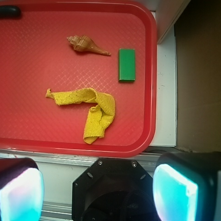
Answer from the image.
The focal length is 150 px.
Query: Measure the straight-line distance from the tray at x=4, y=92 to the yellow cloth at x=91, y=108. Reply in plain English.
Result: A string stretched from the tray at x=4, y=92 to the yellow cloth at x=91, y=108 would measure 178 mm.
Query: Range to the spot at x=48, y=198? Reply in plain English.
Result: In camera coordinates, the spot at x=48, y=198 has a depth of 262 mm.
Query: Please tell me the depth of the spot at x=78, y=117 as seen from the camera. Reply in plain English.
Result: From the lens, the spot at x=78, y=117 is about 281 mm away.
